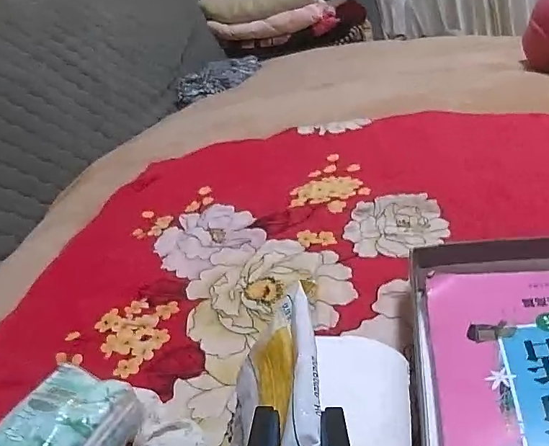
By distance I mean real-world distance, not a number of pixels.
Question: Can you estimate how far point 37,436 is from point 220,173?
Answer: 54.5 cm

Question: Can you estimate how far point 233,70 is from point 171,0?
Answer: 42.8 cm

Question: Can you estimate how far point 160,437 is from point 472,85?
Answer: 91.5 cm

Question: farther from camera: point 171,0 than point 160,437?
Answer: Yes

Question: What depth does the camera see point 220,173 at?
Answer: 66.6 cm

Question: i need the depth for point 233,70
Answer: 152.7 cm

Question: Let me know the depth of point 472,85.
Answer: 87.2 cm

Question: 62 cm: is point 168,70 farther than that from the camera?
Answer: Yes

